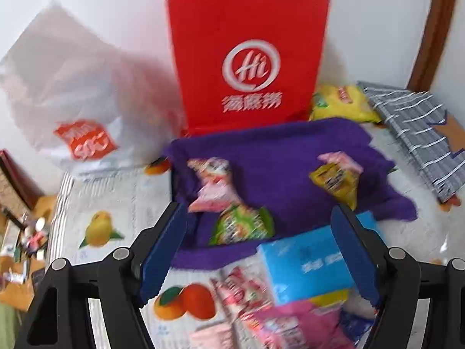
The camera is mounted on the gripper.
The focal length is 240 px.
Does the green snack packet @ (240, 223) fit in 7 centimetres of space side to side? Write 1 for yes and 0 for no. 1
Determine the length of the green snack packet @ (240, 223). 7.5 centimetres
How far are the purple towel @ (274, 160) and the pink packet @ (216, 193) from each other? 13.3 centimetres
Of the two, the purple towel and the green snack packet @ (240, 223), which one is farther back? the purple towel
